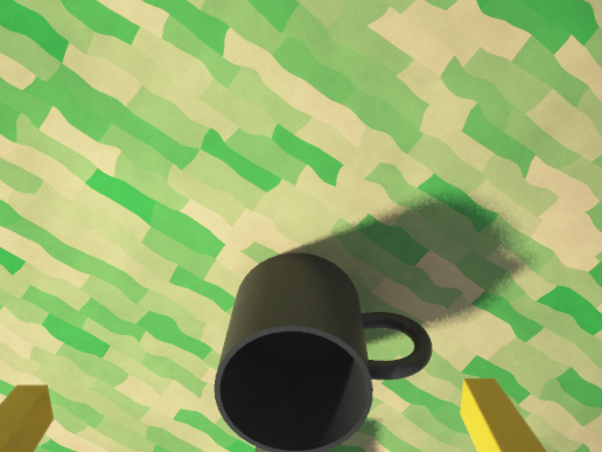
Who's farther from the camera here, the spot at pixel (131,317) or the spot at pixel (477,42)? Tell me briefly.
My answer is the spot at pixel (131,317).

need distance the spot at pixel (449,348) to the mug at (302,369)
(in cm) Tell me briefly.
It's about 9.9 centimetres.

If you stretched a string from the spot at pixel (249,224) straight to the spot at pixel (435,108), how long would it be (cm)? Tell me briefly.
I get 13.0 centimetres.

Estimate how far from the lens the mug at (302,369) is. (in cm) Tell me briefly.
Maybe 35.8 centimetres.

Next: the spot at pixel (449,348) or the spot at pixel (288,54), which is closer to the camera? Tell me briefly.
The closer one is the spot at pixel (288,54).

